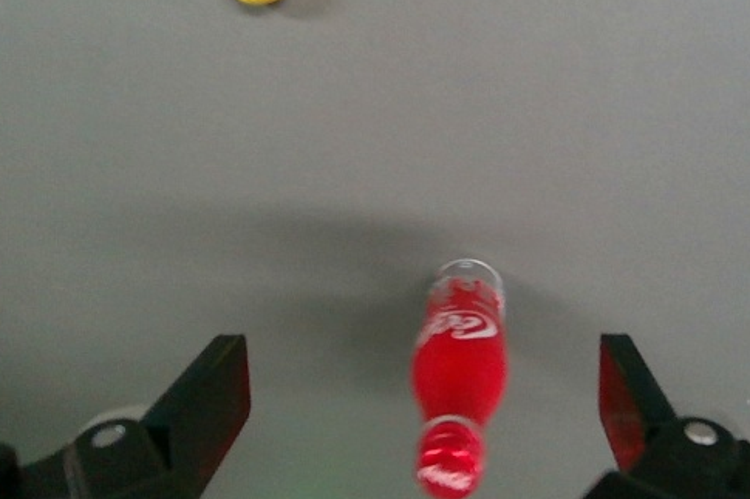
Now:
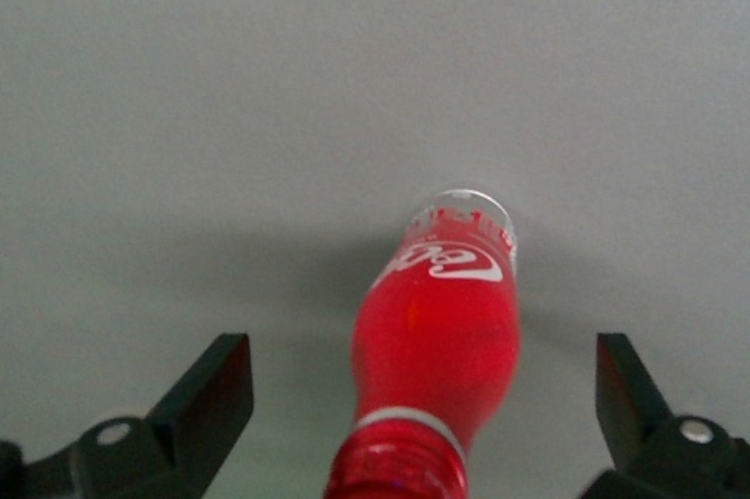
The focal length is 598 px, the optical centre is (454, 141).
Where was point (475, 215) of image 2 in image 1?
[476, 283]
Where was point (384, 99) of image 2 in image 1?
[411, 200]
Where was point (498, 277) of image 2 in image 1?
[495, 335]
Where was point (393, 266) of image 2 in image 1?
[434, 332]
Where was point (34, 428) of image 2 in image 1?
hidden
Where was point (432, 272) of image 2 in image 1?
[458, 337]
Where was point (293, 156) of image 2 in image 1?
[350, 240]
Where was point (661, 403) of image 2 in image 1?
on the gripper
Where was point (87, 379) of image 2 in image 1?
hidden
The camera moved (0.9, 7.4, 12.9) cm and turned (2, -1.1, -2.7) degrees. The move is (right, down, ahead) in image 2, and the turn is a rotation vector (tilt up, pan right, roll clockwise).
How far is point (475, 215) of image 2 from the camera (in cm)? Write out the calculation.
In image 1: (476, 283)
Lens distortion: small
With the camera's turn undone = (476, 283) rotated by (-2, 1.1, 2.7) degrees = (480, 307)
Disparity in y = 307 − 215 = 92 px
Pixels from centre = 307 − 141 = 166 px
Depth = (focal length × move down − pixels from centre × move ahead) / disparity = (598 × 7.4 − 166 × 12.9) / 92 = (4425.2 − 2141.4) / 92 = 2283.8 / 92 = 24.8 cm
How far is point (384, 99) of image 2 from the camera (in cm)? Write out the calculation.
In image 1: (411, 200)
Lens distortion: small
With the camera's turn undone = (411, 200) rotated by (-2, 1.1, 2.7) degrees = (419, 219)
Disparity in y = 219 − 99 = 120 px
Pixels from centre = 219 − 141 = 78 px
Depth = (focal length × move down − pixels from centre × move ahead) / disparity = (598 × 7.4 − 78 × 12.9) / 120 = (4425.2 − 1006.2) / 120 = 3419 / 120 = 28.5 cm
